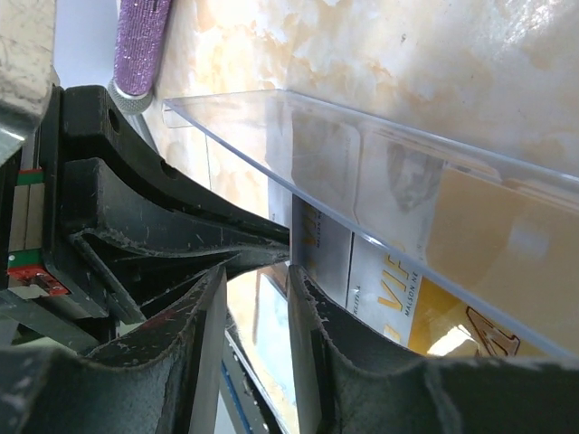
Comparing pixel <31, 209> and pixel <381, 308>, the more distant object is pixel <381, 308>.
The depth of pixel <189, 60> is 0.322m.
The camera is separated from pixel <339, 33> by 0.157m.
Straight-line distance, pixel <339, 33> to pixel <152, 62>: 0.289m.
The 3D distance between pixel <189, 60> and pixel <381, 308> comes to 0.264m.
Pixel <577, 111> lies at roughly 0.094m from the camera.
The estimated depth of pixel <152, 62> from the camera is 0.385m.
